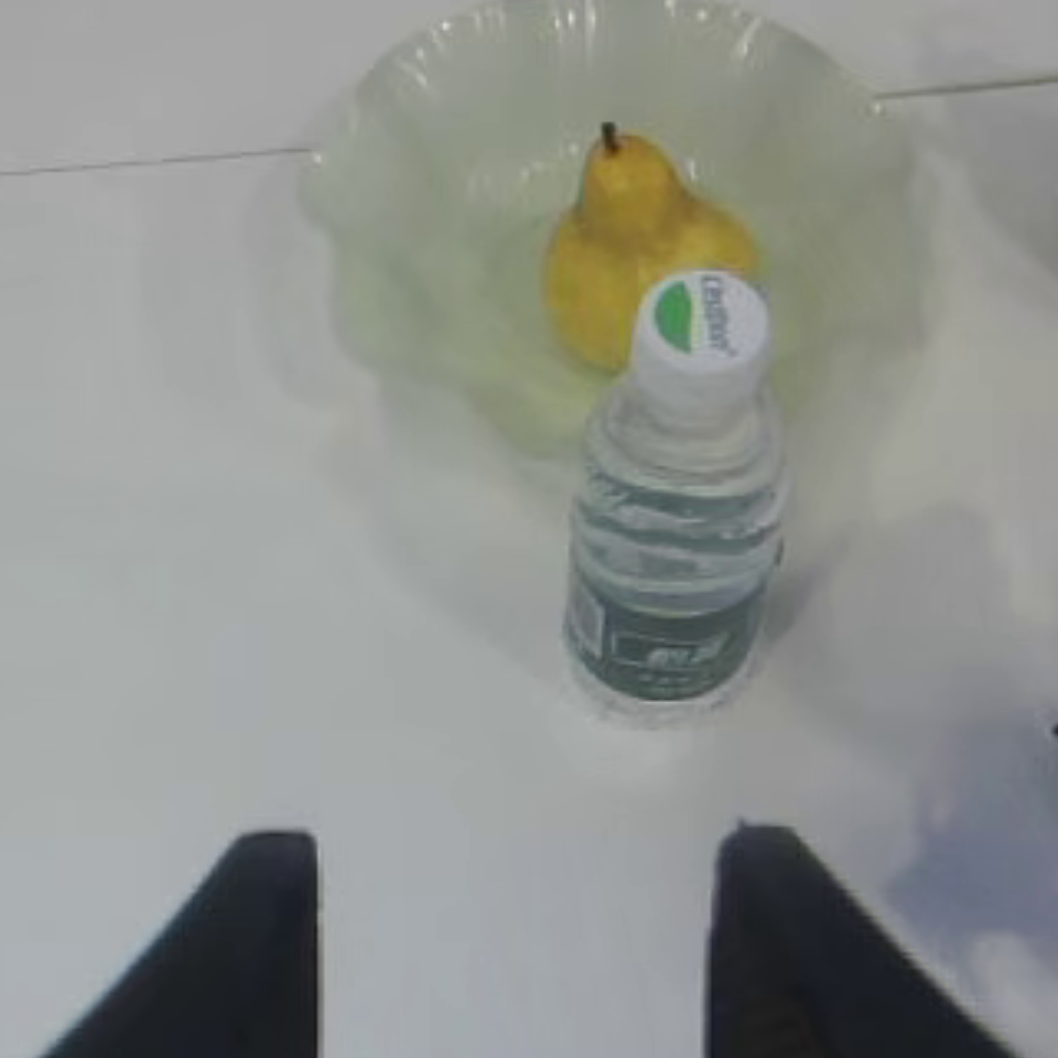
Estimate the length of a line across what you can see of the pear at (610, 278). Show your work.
Real span ≈ 6.8 cm
Opposite edges: (558, 335), (692, 189)
Span in the image = sqrt((692 - 558)^2 + (335 - 189)^2) = 198 px
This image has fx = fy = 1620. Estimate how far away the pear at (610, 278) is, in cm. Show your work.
Depth = focal length * real span / span in the image = 1620 * 6.8 / 198 = 55.6 cm
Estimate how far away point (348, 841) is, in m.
0.497
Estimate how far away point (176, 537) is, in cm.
55.7
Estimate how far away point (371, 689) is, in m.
0.525
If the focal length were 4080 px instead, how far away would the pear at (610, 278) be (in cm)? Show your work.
Depth = focal length * real span / span in the image = 4080 * 6.8 / 198 = 140.1 cm
